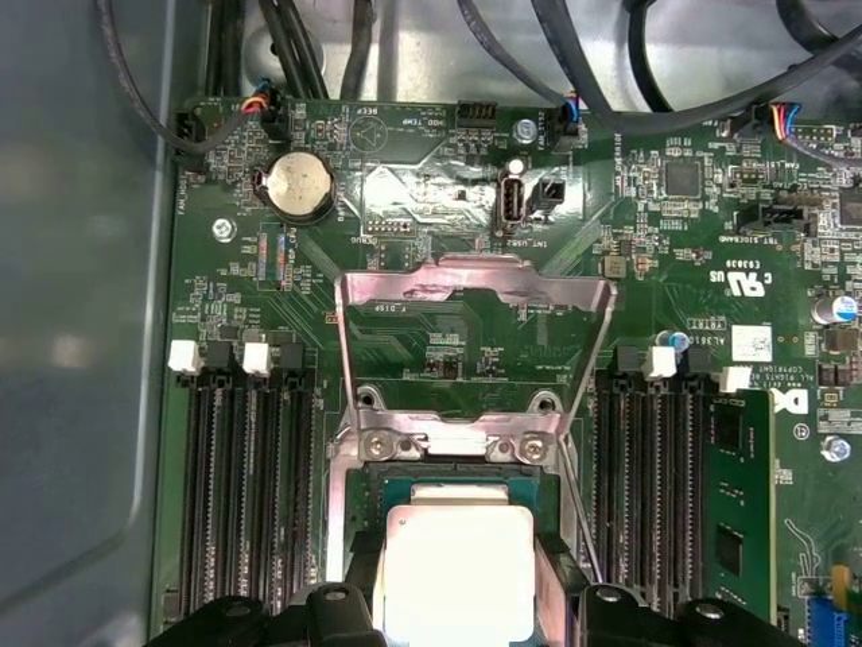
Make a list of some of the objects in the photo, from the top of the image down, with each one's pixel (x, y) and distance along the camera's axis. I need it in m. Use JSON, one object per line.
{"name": "black cable", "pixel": [365, 20], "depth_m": 0.188}
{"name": "black cable", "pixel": [474, 22], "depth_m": 0.122}
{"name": "black cable", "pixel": [108, 28], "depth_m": 0.129}
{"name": "black cable", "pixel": [298, 34], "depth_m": 0.183}
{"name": "black cable", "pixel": [637, 43], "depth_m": 0.180}
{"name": "black cable", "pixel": [283, 47], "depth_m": 0.182}
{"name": "black cable", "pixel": [577, 55], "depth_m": 0.132}
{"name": "black cable", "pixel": [230, 82], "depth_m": 0.185}
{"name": "black cable", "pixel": [212, 86], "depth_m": 0.182}
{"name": "black memory slot", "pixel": [195, 395], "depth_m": 0.160}
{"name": "green motherboard", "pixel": [702, 430], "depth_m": 0.162}
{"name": "black memory slot", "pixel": [636, 432], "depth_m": 0.163}
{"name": "black memory slot", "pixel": [301, 437], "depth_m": 0.162}
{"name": "black memory slot", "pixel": [235, 480], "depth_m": 0.159}
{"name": "black memory slot", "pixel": [604, 491], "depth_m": 0.163}
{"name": "black memory slot", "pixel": [201, 512], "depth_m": 0.158}
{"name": "black memory slot", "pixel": [222, 537], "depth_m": 0.159}
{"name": "black memory slot", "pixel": [668, 541], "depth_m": 0.161}

